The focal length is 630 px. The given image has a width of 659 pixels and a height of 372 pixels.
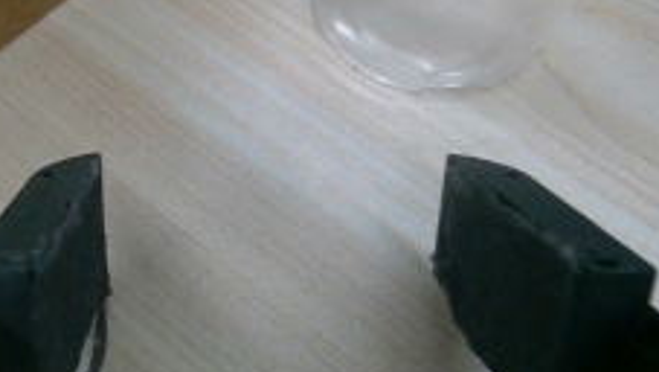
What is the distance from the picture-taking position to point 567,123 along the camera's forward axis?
0.133m

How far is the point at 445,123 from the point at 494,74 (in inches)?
0.52

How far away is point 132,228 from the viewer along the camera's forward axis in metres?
0.111

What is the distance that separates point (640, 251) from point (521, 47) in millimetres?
41

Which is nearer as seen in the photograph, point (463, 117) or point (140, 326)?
point (140, 326)

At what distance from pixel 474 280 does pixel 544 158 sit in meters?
0.050

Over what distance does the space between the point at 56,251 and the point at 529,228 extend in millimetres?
52

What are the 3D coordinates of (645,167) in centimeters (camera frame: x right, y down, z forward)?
(5.8, -0.4, 13.0)

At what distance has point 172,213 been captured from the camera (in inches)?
4.45

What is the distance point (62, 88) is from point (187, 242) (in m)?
0.044

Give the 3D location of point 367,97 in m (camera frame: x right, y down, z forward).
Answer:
(0.007, -0.018, 0.130)

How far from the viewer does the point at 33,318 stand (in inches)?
2.36

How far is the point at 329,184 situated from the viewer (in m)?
0.120

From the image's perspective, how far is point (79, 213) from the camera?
0.074 meters

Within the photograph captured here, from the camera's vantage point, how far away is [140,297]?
0.105 metres

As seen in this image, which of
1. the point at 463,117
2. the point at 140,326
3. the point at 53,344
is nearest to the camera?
the point at 53,344

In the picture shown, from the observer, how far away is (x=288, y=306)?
10.8cm

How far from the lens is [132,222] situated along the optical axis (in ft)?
0.365

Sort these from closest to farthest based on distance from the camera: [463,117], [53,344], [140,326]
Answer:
[53,344], [140,326], [463,117]

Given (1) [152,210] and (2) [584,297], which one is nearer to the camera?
(2) [584,297]

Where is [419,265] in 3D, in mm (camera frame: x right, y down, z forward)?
(15, 14, 115)

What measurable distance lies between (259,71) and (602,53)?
7.2 cm
